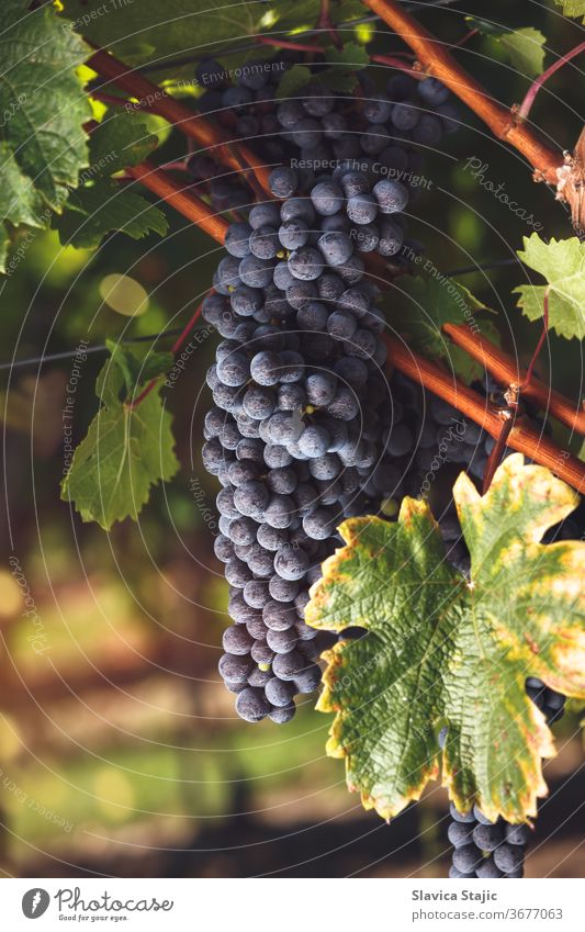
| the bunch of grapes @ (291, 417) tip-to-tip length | 20.4 cm. |
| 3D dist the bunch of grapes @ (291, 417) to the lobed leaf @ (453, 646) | 11.9 cm. |
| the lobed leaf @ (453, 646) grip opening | 11.1 cm. |
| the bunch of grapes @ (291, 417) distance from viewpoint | 42.3 cm. |
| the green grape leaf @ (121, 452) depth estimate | 54.7 cm. |
